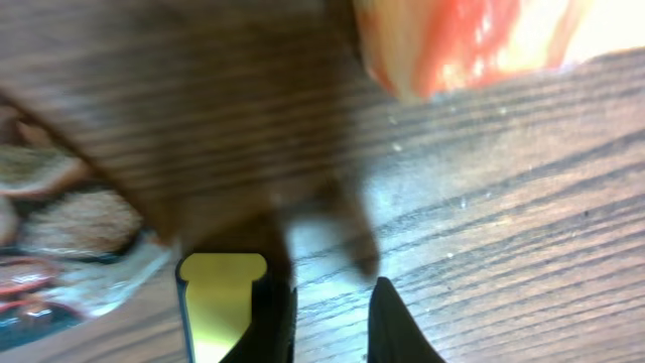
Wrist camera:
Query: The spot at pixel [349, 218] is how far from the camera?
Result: 9.0cm.
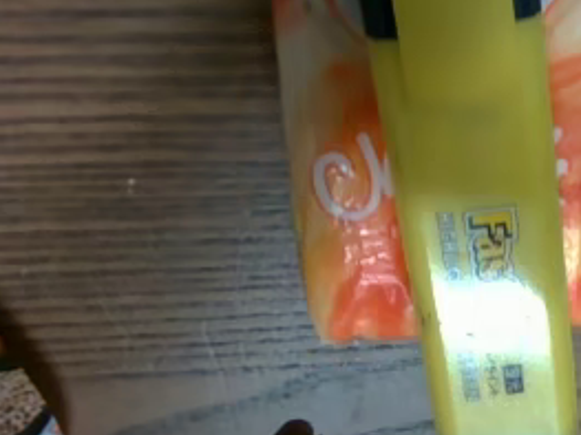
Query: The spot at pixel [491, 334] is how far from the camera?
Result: 11.1cm.
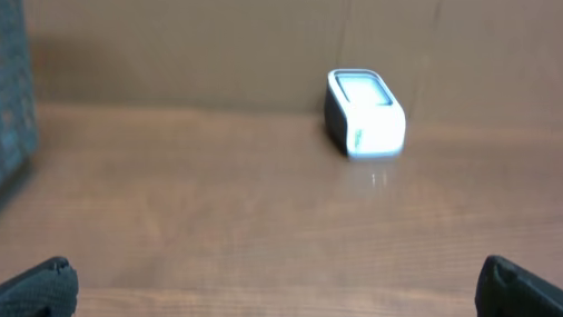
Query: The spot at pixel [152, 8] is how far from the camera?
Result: 54.8cm.
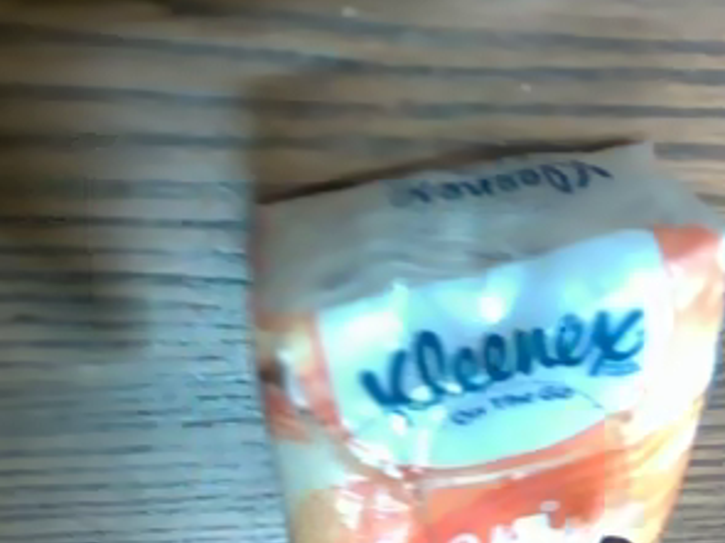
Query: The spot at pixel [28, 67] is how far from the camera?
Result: 8.7cm.
